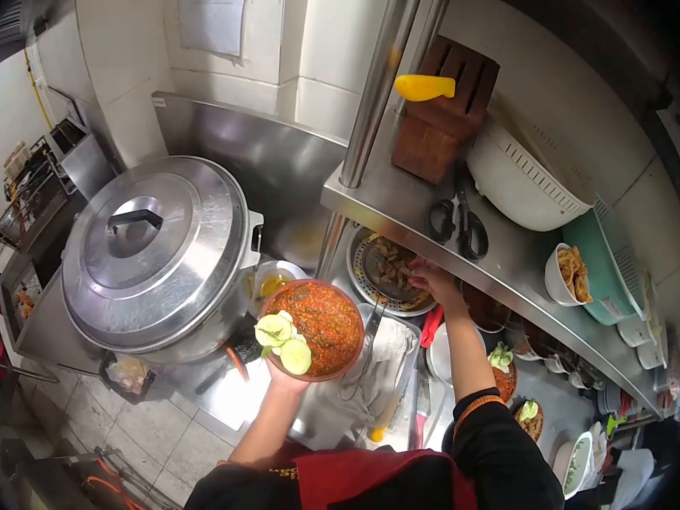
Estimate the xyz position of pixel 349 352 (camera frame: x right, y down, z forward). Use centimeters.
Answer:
(1.7, 15.6, 39.8)

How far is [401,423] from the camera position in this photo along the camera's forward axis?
491 millimetres

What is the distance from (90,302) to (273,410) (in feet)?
1.339

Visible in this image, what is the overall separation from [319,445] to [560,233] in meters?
0.624

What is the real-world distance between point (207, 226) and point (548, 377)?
1110 mm

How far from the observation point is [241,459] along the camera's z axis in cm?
30.3

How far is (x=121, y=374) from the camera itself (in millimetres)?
748

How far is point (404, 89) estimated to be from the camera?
0.446 feet

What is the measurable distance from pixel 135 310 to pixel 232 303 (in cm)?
28.1

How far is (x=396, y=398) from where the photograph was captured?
50.7cm

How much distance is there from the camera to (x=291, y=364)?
0.337 meters

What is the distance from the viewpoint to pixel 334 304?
44.0 centimetres

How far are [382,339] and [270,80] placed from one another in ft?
1.930

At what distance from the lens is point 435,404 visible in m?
0.525

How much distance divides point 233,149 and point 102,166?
16.47 inches

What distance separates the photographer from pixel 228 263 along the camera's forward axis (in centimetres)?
45.5

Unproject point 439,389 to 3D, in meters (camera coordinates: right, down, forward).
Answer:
(0.251, 0.329, 0.554)

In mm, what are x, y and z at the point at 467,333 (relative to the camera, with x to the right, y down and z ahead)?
(233, 141, 421)

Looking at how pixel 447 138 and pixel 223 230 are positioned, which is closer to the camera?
pixel 447 138
